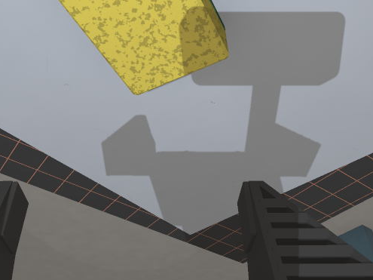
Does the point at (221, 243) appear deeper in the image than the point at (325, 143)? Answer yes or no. yes
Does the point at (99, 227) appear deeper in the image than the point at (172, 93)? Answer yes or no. yes
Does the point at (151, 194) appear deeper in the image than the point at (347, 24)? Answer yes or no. yes
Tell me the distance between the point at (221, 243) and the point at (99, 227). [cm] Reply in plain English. 156.7 cm or so.
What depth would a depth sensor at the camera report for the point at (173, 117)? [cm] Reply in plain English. Close to 33.8 cm.
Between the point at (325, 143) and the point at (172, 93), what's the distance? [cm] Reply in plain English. Roughly 15.3 cm.
